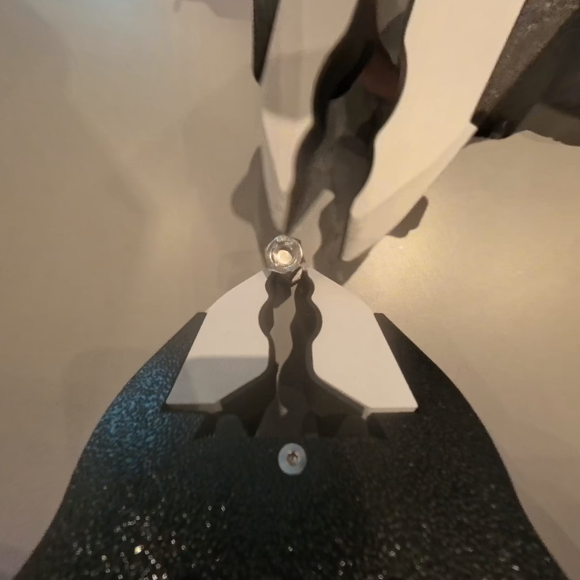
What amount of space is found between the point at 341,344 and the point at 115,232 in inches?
6.65

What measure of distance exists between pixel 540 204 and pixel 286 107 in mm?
154

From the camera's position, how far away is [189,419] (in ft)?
0.198

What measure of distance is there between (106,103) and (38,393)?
20.7 cm

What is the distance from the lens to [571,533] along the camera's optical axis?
0.115 meters

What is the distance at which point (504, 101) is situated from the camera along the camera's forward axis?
70mm

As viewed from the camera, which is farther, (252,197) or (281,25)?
(252,197)

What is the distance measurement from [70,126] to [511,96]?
26.1cm

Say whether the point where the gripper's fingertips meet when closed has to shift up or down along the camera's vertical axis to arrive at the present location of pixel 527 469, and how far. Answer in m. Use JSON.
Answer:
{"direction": "down", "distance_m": 0.098}

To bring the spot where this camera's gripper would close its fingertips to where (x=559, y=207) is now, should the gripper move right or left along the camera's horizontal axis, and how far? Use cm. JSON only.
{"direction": "right", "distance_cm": 15.2}

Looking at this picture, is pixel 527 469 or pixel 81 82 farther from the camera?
pixel 81 82

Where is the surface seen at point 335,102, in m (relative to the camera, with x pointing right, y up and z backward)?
(0.030, 0.125, -0.162)

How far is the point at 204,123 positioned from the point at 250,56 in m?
0.060

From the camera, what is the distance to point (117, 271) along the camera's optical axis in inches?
6.32

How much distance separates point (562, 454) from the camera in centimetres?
12.0

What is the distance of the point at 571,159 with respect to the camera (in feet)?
0.462

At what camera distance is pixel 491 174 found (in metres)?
0.145

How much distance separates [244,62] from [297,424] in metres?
0.243

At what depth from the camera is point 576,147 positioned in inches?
5.57

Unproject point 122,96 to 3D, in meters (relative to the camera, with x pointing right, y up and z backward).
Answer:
(-0.124, 0.144, -0.180)

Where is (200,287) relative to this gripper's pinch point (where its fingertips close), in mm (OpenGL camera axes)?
(-57, -8, -9)

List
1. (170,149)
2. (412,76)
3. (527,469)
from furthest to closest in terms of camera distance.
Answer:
(170,149) > (527,469) > (412,76)

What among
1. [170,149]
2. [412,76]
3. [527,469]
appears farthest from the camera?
[170,149]

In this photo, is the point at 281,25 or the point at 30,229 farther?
the point at 30,229

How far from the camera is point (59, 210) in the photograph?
0.563 feet

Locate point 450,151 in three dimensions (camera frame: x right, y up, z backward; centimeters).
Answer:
(4.9, 4.3, -7.5)

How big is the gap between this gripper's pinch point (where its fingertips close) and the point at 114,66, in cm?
21.3
